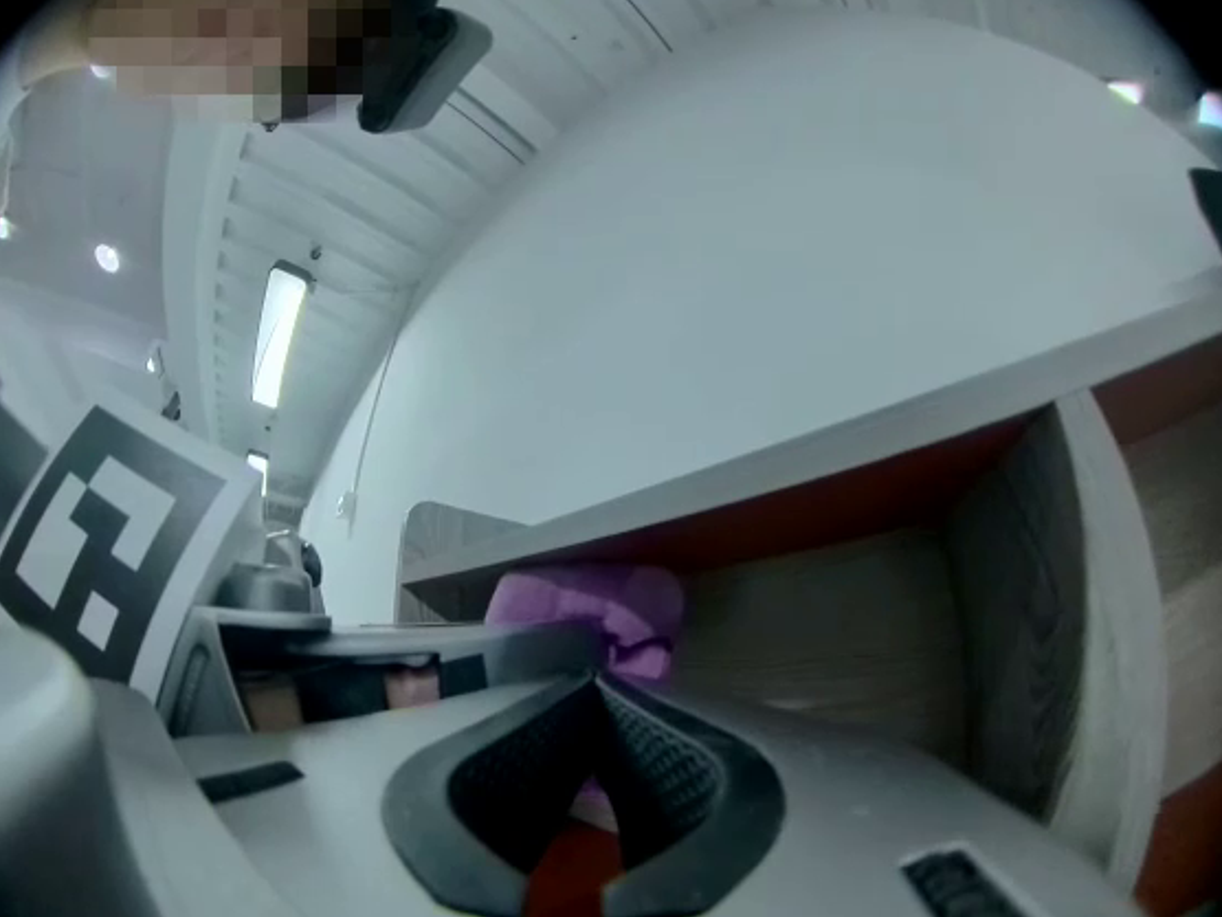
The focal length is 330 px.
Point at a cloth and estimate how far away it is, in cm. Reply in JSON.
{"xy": [587, 610], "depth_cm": 12.9}
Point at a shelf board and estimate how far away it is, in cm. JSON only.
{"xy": [834, 447], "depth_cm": 6.6}
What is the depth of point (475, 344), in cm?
58.0
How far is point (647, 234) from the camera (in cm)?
33.8
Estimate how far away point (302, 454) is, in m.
2.576
